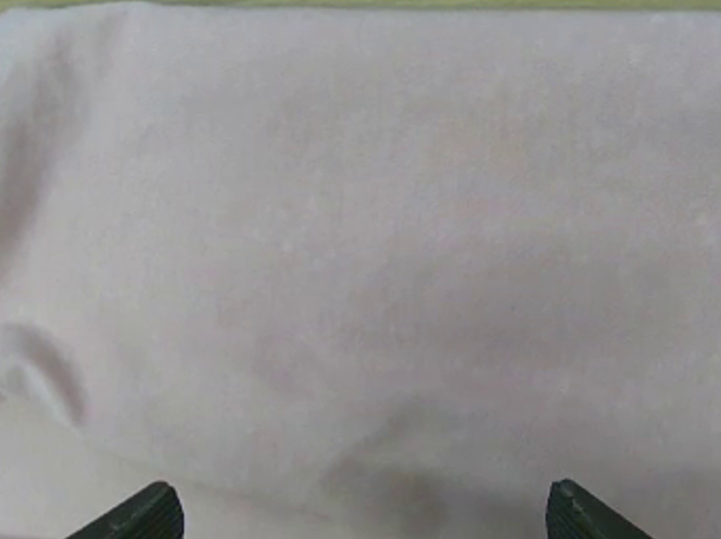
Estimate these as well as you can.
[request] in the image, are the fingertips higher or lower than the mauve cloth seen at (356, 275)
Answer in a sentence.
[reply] The fingertips are lower in the image.
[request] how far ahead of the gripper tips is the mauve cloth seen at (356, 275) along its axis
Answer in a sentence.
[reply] Projected onto the approach axis, the distance from the fingertips to the mauve cloth seen at (356, 275) comes to 6.7 cm.
